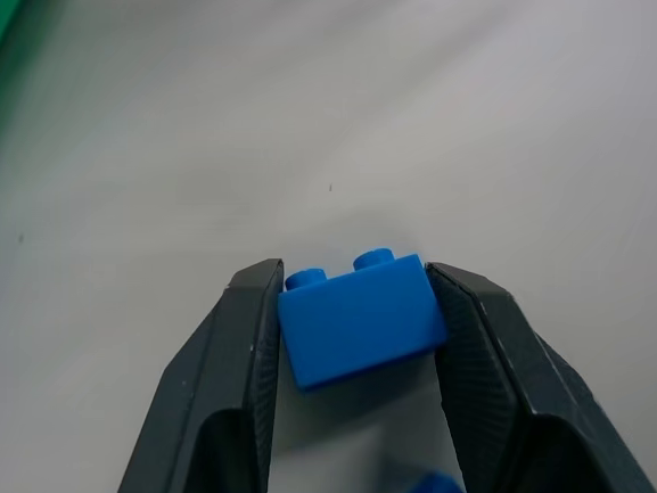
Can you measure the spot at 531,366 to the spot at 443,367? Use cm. 2.9 centimeters or so.
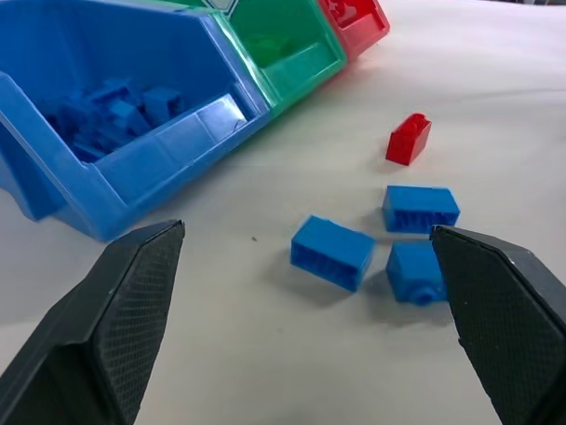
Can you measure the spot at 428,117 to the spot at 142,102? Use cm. 21.1 centimeters or so.
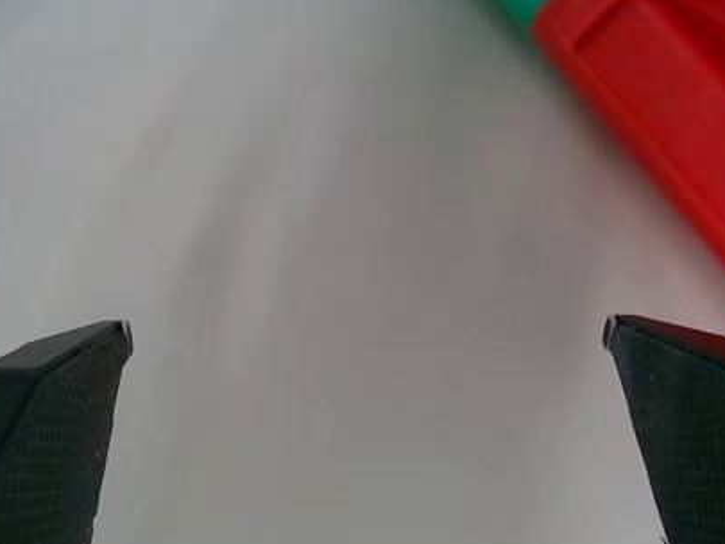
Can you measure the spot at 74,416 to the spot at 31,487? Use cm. 1.3 centimeters or so.
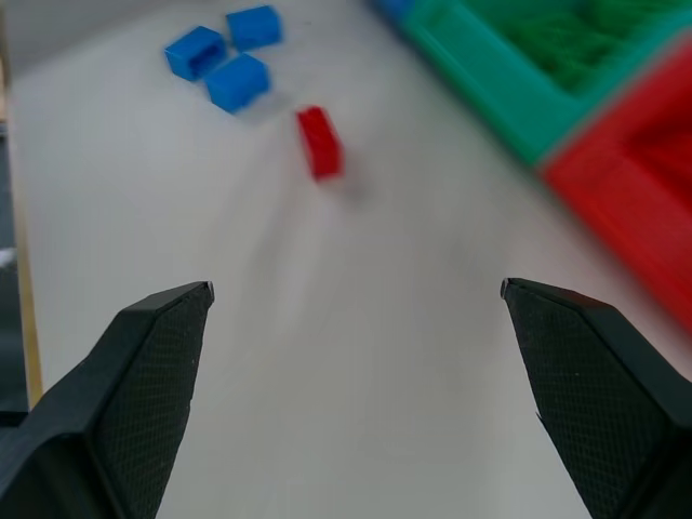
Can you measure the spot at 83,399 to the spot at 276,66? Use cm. 26.3 centimeters or so.
